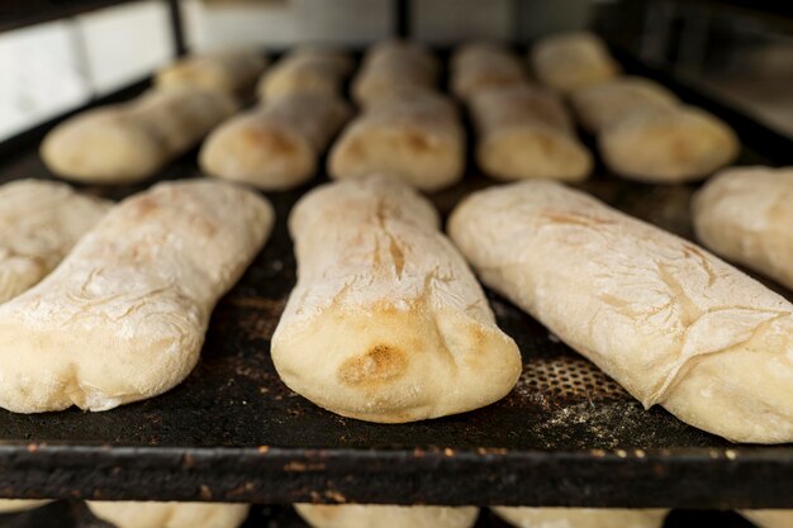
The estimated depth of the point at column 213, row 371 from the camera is 20.1 in.
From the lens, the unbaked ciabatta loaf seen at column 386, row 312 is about 18.9 in away.
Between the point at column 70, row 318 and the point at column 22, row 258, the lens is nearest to the point at column 70, row 318.
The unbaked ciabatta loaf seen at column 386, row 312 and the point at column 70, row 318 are 6.2 in apart.
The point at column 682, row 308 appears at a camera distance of 19.0 in.
